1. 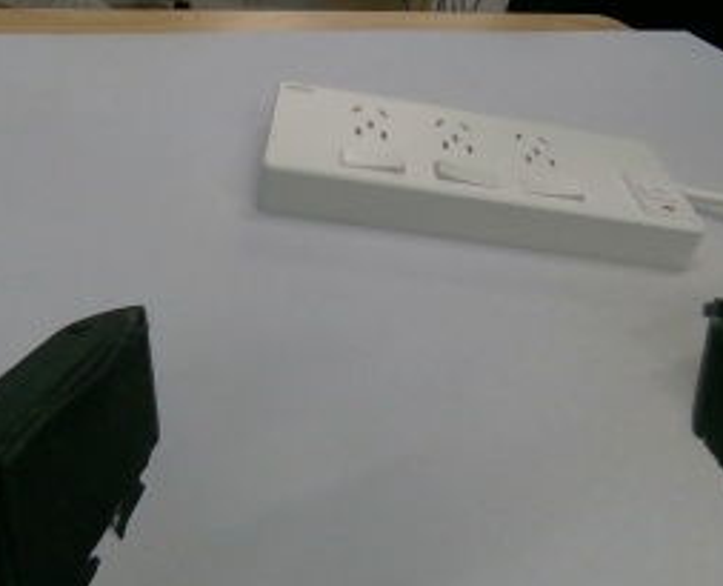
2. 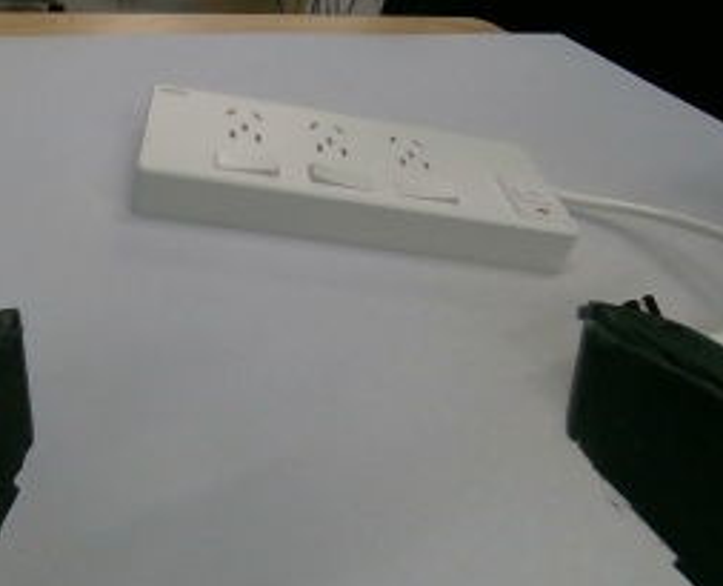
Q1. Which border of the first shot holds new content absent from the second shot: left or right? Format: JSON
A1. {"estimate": "left"}

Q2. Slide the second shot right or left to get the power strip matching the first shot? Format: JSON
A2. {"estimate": "right"}

